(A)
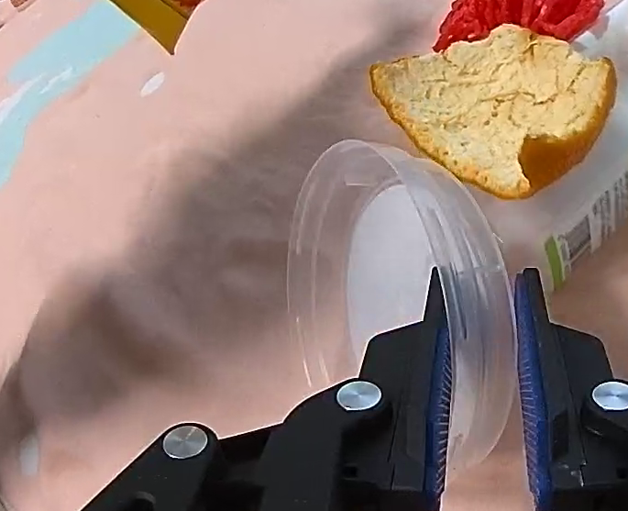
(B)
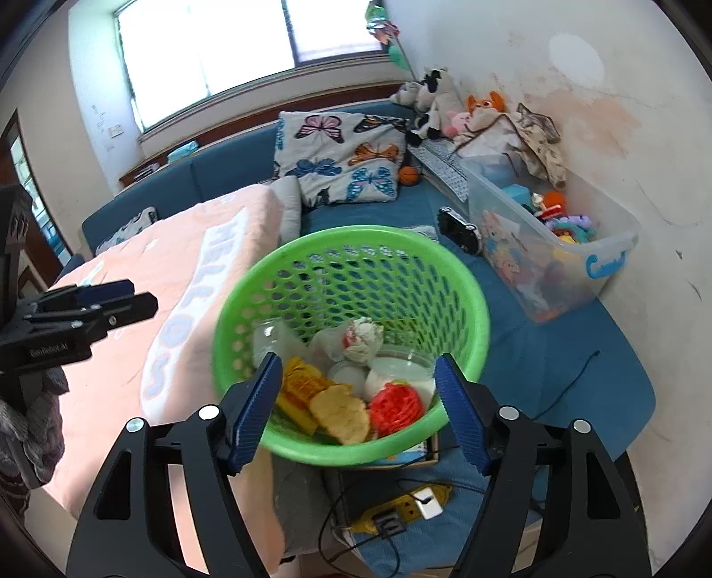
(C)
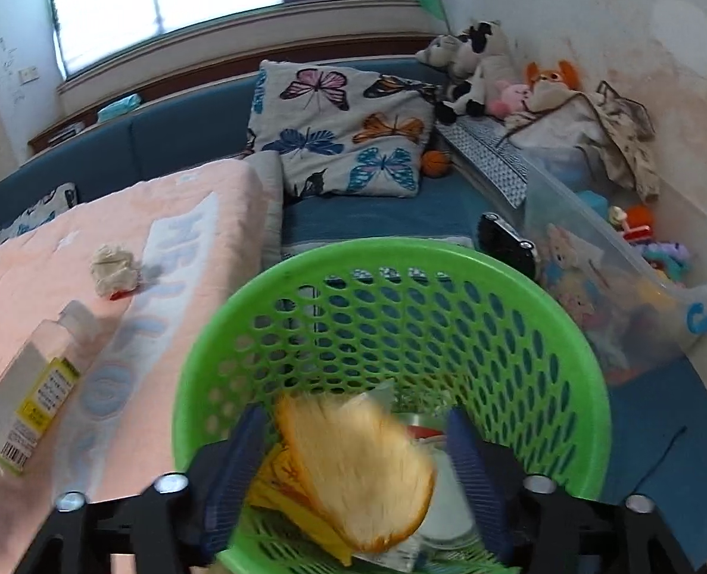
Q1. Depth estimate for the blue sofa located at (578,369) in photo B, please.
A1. Approx. 42.2 centimetres

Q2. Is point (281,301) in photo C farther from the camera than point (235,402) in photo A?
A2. Yes

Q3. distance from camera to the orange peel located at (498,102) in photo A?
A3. Approx. 16.0 centimetres

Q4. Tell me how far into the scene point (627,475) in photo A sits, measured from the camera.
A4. Approx. 6.3 centimetres

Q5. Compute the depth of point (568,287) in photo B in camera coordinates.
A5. Approx. 44.0 centimetres

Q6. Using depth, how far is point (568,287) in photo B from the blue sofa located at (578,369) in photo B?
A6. Approx. 18.1 centimetres

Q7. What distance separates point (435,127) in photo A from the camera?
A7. Approx. 16.0 centimetres

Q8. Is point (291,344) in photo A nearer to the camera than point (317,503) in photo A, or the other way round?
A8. Point (317,503) in photo A

